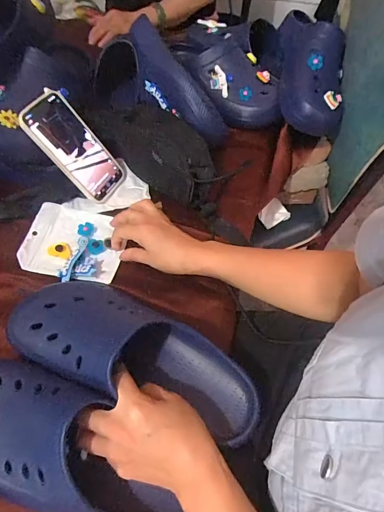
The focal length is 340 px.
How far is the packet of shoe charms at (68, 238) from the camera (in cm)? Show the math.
Edges: (22, 240), (120, 263)
Physical size across the view: about 14.9 cm
Apparent size = sqrt((120 - 22)^2 + (263 - 240)^2) = 101 px
Distance = focal length * physical size / apparent size = 340 * 14.9 / 101 = 50.2 cm
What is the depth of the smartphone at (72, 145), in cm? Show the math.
Edges: (32, 101), (116, 190)
Physical size across the view: about 18.9 cm
Apparent size = sqrt((116 - 32)^2 + (190 - 101)^2) = 122 px
Distance = focal length * physical size / apparent size = 340 * 18.9 / 122 = 52.7 cm
